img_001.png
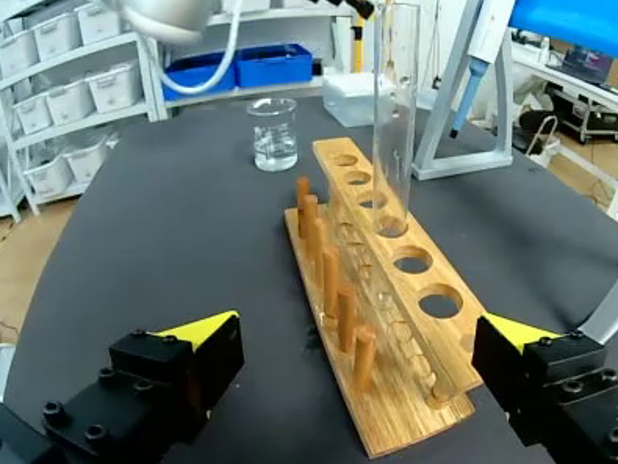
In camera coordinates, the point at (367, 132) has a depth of 519 mm.
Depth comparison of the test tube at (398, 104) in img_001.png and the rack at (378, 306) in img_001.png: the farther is the rack.
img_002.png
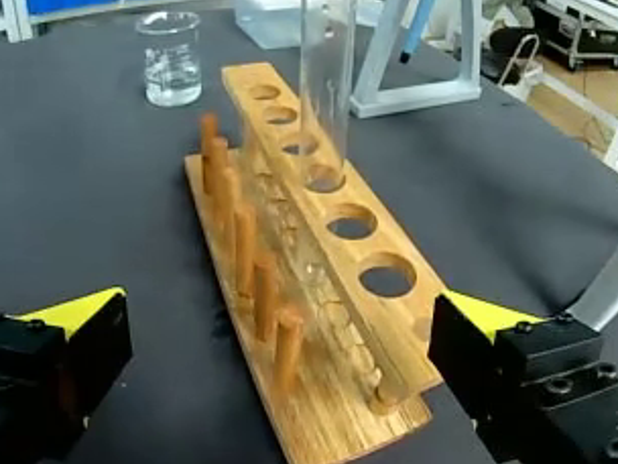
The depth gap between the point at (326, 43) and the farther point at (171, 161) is 190 mm.
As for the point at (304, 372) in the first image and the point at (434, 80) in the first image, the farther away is the point at (434, 80) in the first image.
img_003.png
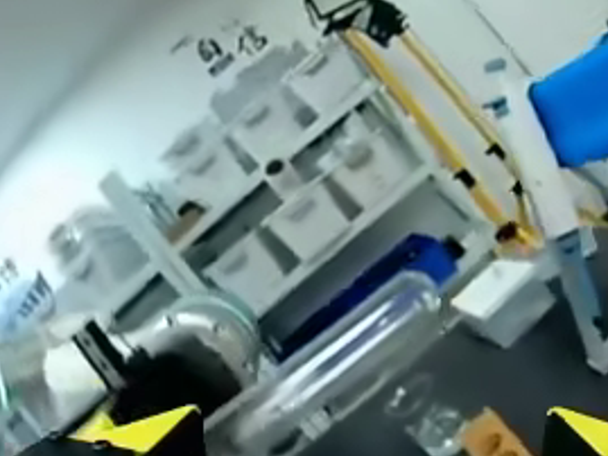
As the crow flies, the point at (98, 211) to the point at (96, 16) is 1033 mm.
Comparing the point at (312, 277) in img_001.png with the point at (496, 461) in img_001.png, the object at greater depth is the point at (312, 277) in img_001.png.
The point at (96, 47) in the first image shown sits 1330 mm from the camera.
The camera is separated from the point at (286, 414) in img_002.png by 186 mm.
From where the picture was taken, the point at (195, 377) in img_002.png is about 209 mm away.
